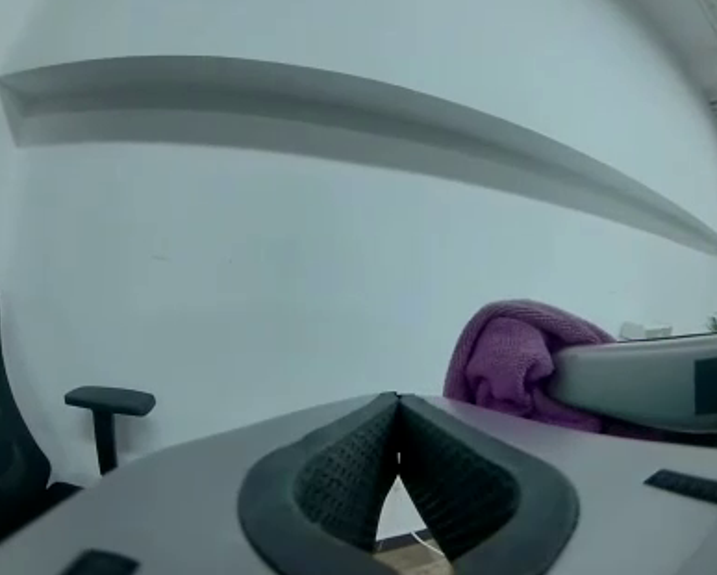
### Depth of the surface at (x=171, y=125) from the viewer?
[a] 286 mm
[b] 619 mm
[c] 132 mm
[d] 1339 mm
b

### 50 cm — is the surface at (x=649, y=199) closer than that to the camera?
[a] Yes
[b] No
b

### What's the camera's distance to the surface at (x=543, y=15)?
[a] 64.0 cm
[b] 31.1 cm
a

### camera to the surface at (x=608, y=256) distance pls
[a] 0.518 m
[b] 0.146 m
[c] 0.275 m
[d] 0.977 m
d

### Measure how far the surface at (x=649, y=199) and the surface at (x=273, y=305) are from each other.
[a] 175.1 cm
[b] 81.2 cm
a

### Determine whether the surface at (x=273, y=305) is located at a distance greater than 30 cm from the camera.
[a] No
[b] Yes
b

